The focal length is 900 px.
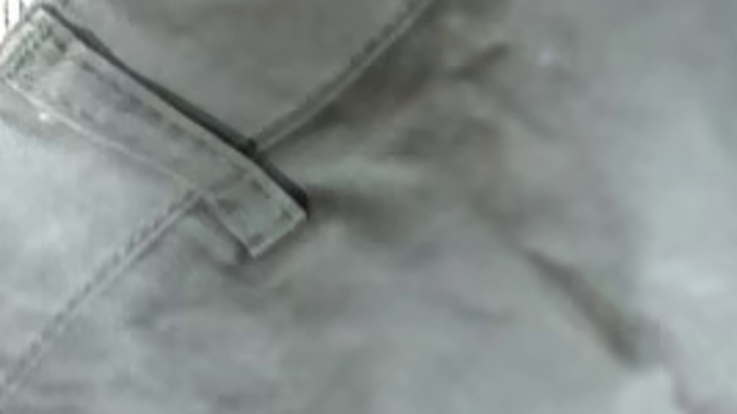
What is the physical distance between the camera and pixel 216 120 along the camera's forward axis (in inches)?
5.34

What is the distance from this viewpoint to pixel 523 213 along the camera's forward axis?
168 millimetres

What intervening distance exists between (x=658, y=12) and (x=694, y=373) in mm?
96

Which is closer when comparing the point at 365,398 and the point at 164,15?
the point at 164,15

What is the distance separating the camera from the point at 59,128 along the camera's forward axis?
129 mm

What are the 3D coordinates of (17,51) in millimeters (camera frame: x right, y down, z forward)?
(-48, -21, 120)

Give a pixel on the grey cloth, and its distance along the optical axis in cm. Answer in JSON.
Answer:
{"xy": [583, 128], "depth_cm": 16.1}

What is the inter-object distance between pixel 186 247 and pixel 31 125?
33 mm

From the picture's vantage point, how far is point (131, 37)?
0.124 metres

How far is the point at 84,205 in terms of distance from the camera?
0.450 feet

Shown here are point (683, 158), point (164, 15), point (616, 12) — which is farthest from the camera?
point (683, 158)

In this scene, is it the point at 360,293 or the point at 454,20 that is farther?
the point at 360,293

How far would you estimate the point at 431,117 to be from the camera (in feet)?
0.488

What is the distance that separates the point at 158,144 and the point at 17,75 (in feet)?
0.076

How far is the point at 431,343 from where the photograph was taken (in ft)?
0.598

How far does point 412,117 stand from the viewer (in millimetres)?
147

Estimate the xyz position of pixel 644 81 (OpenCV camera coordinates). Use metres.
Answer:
(0.048, -0.022, 0.161)

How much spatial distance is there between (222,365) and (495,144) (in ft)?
0.211
